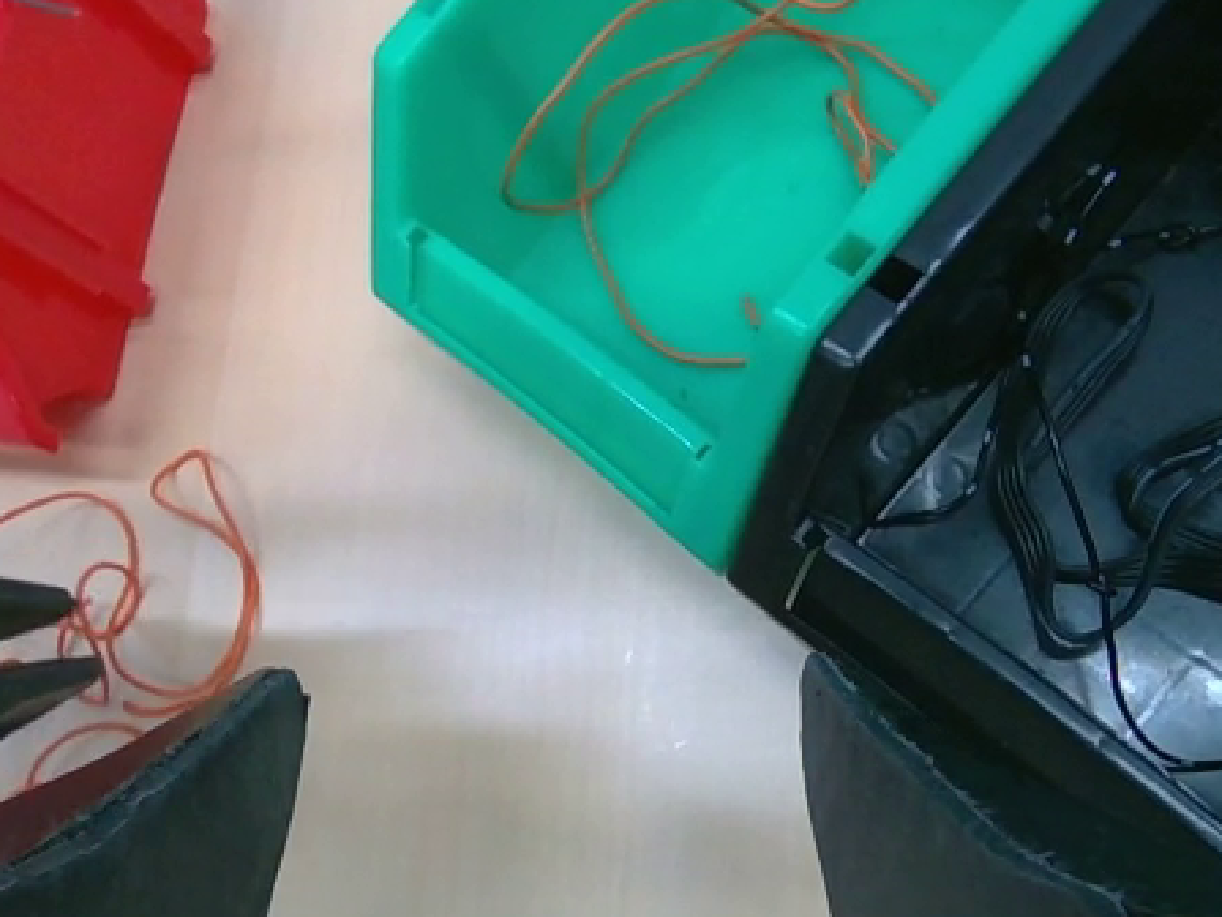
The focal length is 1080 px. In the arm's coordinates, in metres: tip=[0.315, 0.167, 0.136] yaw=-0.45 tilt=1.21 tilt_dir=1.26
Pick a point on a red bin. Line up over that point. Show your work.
Red bin: pixel (20, 214)
Spot straight below the gripper: (737, 777)
Offset right in the image ≈ -0.176 m
Offset up in the image ≈ 0.153 m
Image right, in the arm's axes = (cos(yaw), sin(yaw)) = (cos(-0.45), sin(-0.45)) = (0.900, -0.435)
Image up, in the arm's axes = (-sin(yaw), cos(yaw)) = (0.435, 0.900)
Move = offset right * image right + offset up * image up = -0.176 * (0.900, -0.435) + 0.153 * (0.435, 0.900) = (-0.092, 0.214) m
New position = tip + move = (0.315, 0.167) + (-0.092, 0.214) = (0.223, 0.381) m
Length of the move = sqrt((-0.092)^2 + 0.214^2) = 0.233 m
Lined up already (within 0.02 m)? 0.233 >= 0.02, so no
